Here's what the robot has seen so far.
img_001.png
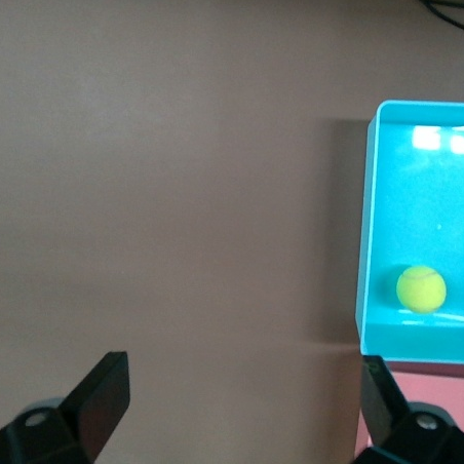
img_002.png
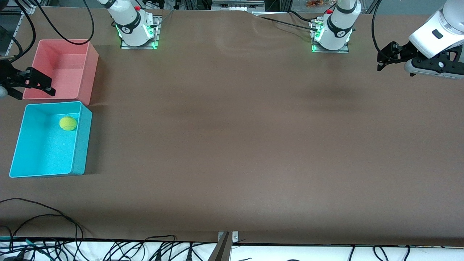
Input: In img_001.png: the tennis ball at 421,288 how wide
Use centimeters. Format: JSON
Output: {"value_cm": 6.4}
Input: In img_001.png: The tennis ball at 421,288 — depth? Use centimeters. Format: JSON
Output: {"value_cm": 53.2}
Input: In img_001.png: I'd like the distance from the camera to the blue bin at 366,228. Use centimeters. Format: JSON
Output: {"value_cm": 51.1}
